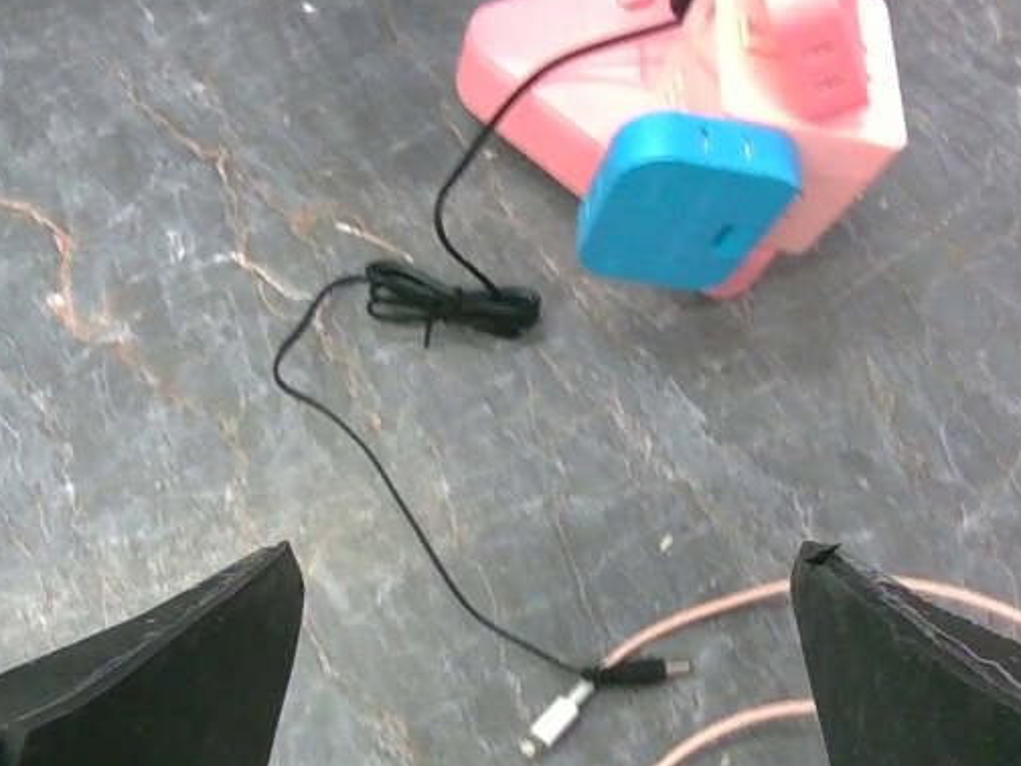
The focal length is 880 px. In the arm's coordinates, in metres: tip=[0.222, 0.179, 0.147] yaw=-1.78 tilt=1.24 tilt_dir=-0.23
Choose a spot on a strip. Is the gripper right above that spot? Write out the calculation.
Strip: pixel (572, 67)
Spot straight below the gripper: (516, 667)
Gap right in the image ≈ 0.014 m
Gap up in the image ≈ 0.201 m
Image right, in the arm's axes = (cos(yaw), sin(yaw)) = (cos(-1.78), sin(-1.78)) = (-0.208, -0.978)
Image up, in the arm's axes = (-sin(yaw), cos(yaw)) = (0.978, -0.208)
Move = gap right × image right + gap up × image up = 0.014 × (-0.208, -0.978) + 0.201 × (0.978, -0.208) = (0.194, -0.055) m
Goal = tip + move = (0.222, 0.179) + (0.194, -0.055) = (0.416, 0.124) m
Distance to move = √(0.194² + (-0.055)²) = 0.202 m
Lined up (within 0.02 m)? 0.202 ≥ 0.02, so no
